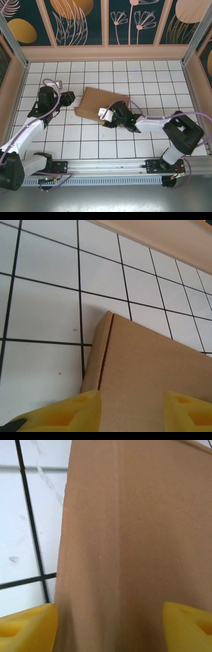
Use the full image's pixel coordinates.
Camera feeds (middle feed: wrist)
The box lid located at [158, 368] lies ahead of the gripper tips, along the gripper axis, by 15.1 cm.
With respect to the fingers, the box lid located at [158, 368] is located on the right.
